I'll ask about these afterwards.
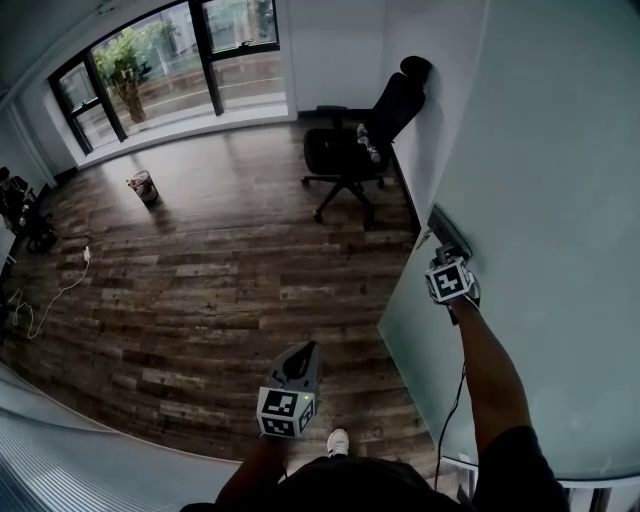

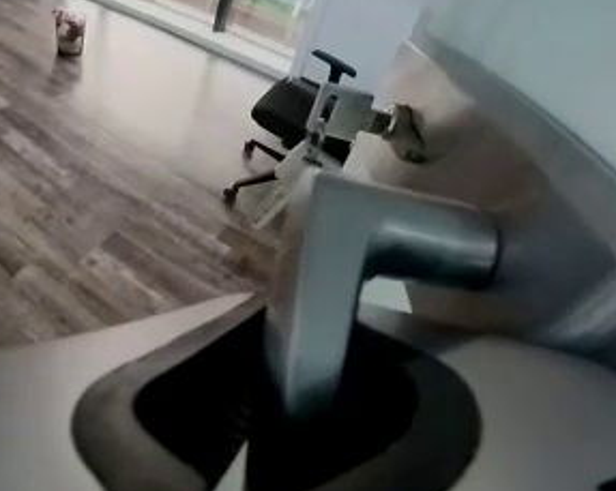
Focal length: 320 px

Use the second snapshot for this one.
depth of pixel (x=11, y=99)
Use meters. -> 1.21 meters
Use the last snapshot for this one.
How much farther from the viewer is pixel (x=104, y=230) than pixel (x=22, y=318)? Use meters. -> 0.29 meters
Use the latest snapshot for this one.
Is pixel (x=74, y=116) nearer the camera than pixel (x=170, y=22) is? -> Yes
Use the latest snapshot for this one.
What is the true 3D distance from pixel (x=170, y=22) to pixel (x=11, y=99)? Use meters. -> 1.77 meters
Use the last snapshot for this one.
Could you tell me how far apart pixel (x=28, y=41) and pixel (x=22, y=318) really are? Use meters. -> 2.10 meters
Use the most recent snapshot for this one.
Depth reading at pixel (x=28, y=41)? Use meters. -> 1.51 meters
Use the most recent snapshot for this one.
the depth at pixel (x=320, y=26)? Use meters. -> 2.13 meters
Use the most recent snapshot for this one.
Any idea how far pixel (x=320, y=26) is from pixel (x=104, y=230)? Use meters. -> 2.13 meters
